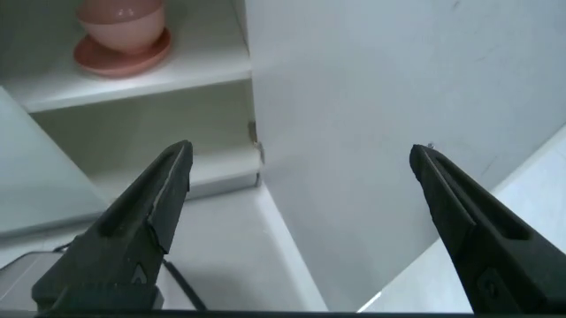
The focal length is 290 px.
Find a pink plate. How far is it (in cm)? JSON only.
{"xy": [109, 63], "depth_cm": 50.0}
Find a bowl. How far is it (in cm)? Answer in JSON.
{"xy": [122, 23], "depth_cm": 47.0}
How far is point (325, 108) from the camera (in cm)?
31.6
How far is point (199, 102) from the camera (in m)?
0.838
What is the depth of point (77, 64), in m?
0.514
